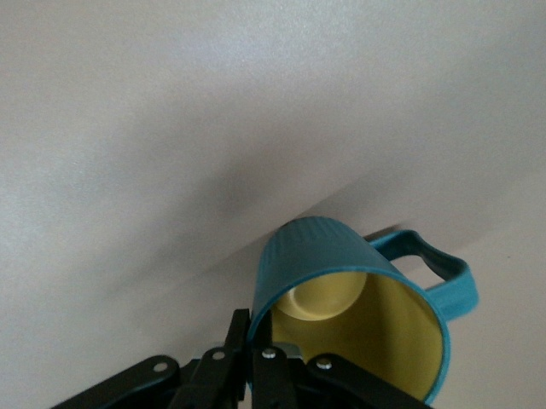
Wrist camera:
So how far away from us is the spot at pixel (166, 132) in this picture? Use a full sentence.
Along the camera's viewing axis, the spot at pixel (166, 132) is 20 centimeters out.
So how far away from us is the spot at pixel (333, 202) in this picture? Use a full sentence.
Along the camera's viewing axis, the spot at pixel (333, 202) is 21 centimeters out.
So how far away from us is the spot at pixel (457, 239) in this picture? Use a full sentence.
Along the camera's viewing axis, the spot at pixel (457, 239) is 22 centimeters out.
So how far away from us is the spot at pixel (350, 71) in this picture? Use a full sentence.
Along the camera's viewing axis, the spot at pixel (350, 71) is 19 centimeters out.
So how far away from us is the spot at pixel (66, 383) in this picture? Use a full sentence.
Along the camera's viewing axis, the spot at pixel (66, 383) is 26 centimeters out.
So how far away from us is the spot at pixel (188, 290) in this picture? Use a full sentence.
Along the camera's viewing axis, the spot at pixel (188, 290) is 23 centimeters out.
